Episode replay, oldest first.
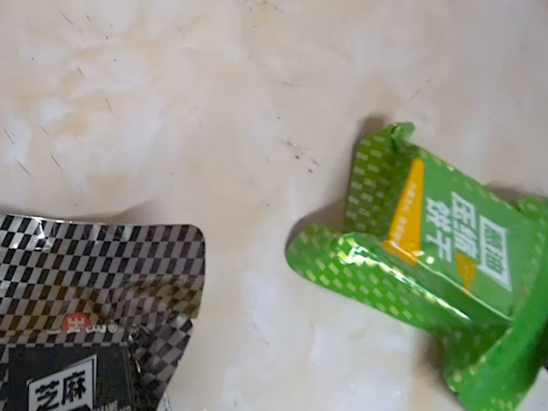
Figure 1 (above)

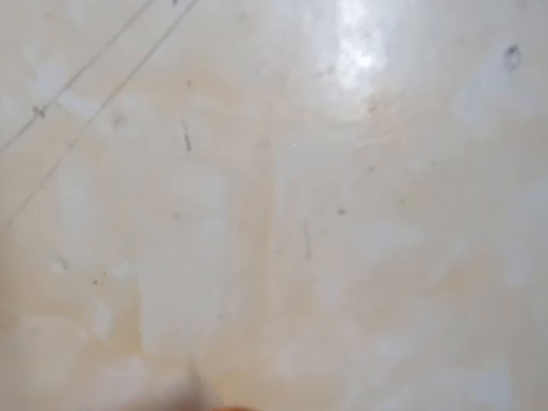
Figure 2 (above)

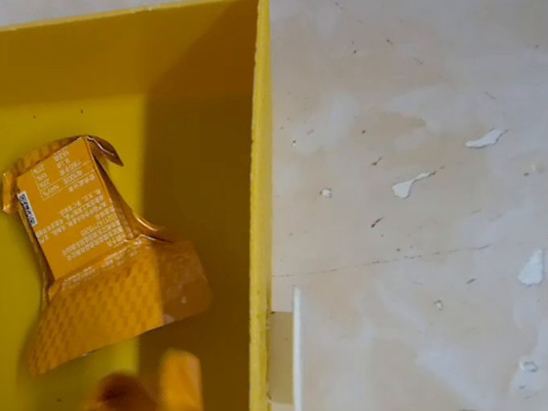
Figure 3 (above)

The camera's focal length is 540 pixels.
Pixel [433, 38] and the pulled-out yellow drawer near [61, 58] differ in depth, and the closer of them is the pulled-out yellow drawer near [61, 58].
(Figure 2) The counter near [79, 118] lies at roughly 7 cm from the camera.
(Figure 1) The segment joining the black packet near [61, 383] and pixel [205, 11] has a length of 11 cm.
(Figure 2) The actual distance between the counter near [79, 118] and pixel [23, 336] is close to 3 cm.
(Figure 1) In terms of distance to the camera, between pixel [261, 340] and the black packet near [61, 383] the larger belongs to pixel [261, 340].
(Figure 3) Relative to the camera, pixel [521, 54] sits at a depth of 21 cm.
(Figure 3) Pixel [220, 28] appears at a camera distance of 17 cm.
